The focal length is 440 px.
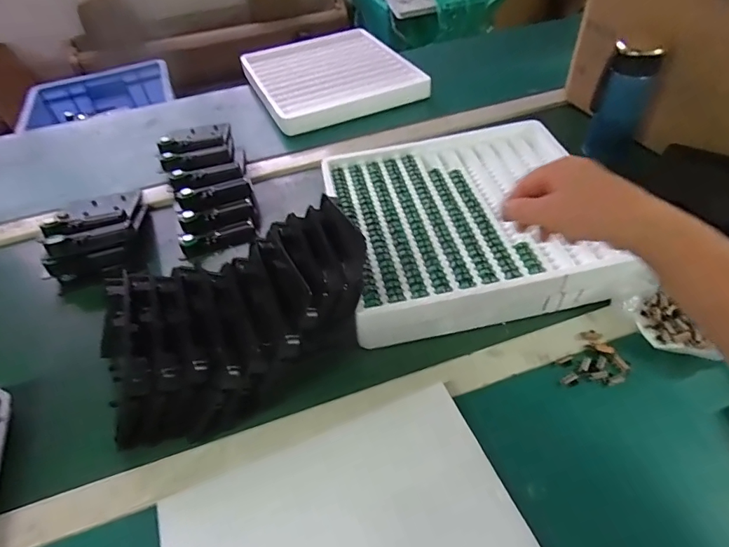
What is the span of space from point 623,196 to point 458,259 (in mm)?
191

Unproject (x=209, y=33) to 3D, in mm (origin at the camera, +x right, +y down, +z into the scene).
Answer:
(-636, -987, 1827)

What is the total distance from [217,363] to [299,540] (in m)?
0.17

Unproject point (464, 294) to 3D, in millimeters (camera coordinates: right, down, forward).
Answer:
(103, 21, 458)

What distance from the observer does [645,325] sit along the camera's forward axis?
461 mm

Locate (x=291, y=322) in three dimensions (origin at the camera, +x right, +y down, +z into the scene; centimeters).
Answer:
(-6.7, 4.5, 40.7)

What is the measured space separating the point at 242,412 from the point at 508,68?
76.6 centimetres

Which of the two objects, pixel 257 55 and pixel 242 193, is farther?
pixel 257 55

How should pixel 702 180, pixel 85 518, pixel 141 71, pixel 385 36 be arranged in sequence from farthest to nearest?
1. pixel 385 36
2. pixel 141 71
3. pixel 702 180
4. pixel 85 518

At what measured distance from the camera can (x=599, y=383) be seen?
42.7cm

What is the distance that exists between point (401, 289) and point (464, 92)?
545 millimetres

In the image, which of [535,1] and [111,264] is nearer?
[111,264]

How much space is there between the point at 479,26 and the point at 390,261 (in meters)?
1.64

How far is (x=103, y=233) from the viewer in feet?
1.83

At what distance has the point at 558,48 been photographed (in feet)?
2.71

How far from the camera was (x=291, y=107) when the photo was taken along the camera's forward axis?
79.4 centimetres

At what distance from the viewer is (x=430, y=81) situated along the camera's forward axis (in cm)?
81.0

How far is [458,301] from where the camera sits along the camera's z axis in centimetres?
46.0

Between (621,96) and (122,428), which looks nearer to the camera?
(122,428)

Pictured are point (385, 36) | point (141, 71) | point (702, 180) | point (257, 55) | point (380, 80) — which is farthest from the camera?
point (385, 36)

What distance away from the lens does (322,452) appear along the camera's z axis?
423 millimetres

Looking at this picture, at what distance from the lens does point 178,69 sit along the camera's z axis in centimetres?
173.0

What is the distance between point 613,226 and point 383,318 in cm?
21.9
